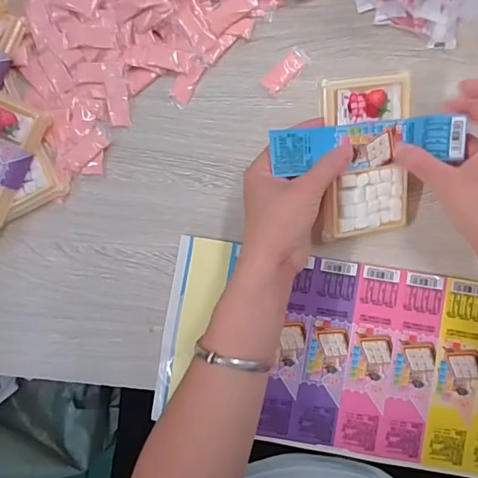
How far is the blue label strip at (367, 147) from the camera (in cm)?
36.3
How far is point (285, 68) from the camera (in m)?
0.42
